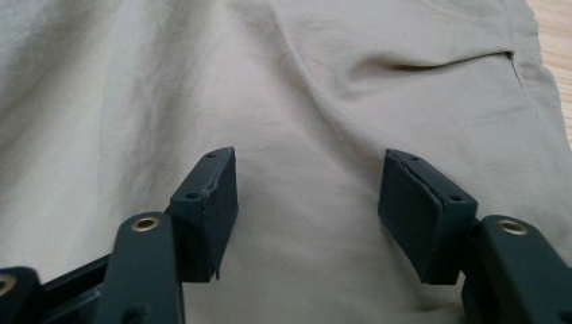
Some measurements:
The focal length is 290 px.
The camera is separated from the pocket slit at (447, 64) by 144mm.
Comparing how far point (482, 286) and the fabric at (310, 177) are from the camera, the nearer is point (482, 286).
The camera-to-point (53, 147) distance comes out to 125mm.
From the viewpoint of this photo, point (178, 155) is 107mm away.
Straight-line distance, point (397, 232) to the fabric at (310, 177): 33mm.
